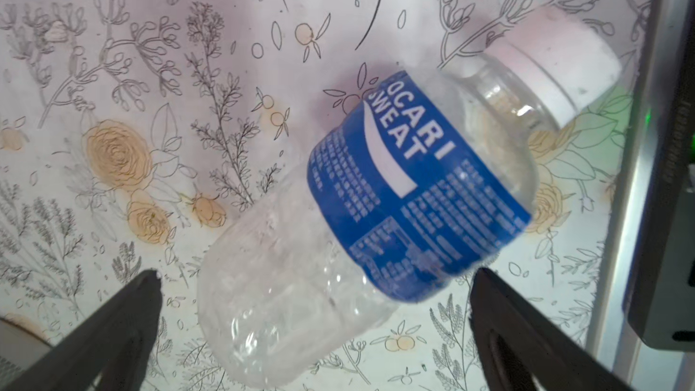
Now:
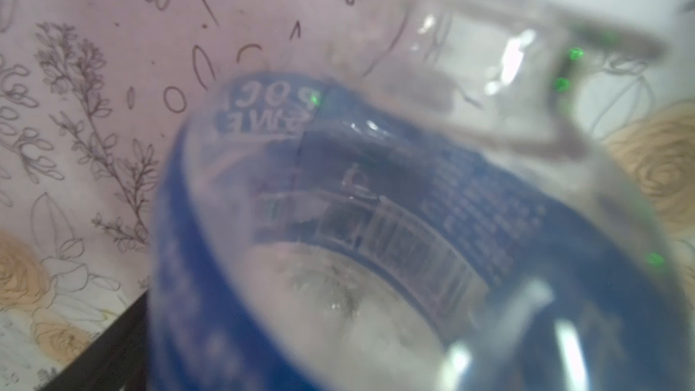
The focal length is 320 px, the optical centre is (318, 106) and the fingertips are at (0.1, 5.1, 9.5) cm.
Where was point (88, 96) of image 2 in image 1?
[209, 44]
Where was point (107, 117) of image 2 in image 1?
[217, 58]
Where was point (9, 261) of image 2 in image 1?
[129, 151]
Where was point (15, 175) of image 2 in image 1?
[153, 90]
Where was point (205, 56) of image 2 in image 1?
[278, 27]
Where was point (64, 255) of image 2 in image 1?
[166, 149]
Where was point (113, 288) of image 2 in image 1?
[192, 176]
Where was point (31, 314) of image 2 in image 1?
[131, 194]
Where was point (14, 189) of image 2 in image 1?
[149, 99]
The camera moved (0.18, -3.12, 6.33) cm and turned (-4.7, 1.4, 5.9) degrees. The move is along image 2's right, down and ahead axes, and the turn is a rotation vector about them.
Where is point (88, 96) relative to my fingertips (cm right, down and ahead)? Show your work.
In image 1: (209, 44)
Lens distortion: small
With the camera's turn undone = (209, 44) rotated by (4.7, -1.4, -5.9) degrees = (191, 28)
Shift in x = 191 − 88 = 103 px
Pixels from centre = 191 − 318 = -127 px
Depth = (focal length × move right − pixels from centre × move ahead) / shift = (320 × 0.18 − (-127) × 6.33) / 103 = (57.6 − (-803.91)) / 103 = 861.51 / 103 = 8.4 cm
Right of the camera = (x − centre x) × depth / focal length = (88 − 318) × 8.4 / 320 = -6.0 cm
Down from the camera = (y − centre y) × depth / focal length = (96 − 106) × 8.4 / 320 = -0.3 cm
From the fingertips = (right, down, depth) − fingertips = (-6.0, -0.3, 8.4) − (0.1, 5.1, 9.5) = (-6.1, -5.4, -1.1) cm
Between the fingers? no
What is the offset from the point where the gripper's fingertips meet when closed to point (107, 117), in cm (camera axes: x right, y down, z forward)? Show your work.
In image 1: (217, 58)
Lens distortion: small
With the camera's turn undone = (217, 58) rotated by (4.7, -1.4, -5.9) degrees = (201, 42)
Shift in x = 201 − 107 = 94 px
Pixels from centre = 201 − 318 = -117 px
Depth = (focal length × move right − pixels from centre × move ahead) / shift = (320 × 0.18 − (-117) × 6.33) / 94 = (57.6 − (-740.61)) / 94 = 798.21 / 94 = 8.5 cm
Right of the camera = (x − centre x) × depth / focal length = (107 − 318) × 8.5 / 320 = -5.6 cm
Down from the camera = (y − centre y) × depth / focal length = (117 − 106) × 8.5 / 320 = 0.3 cm
From the fingertips = (right, down, depth) − fingertips = (-5.6, 0.3, 8.5) − (0.1, 5.1, 9.5) = (-5.7, -4.8, -1.0) cm
Between the fingers? no
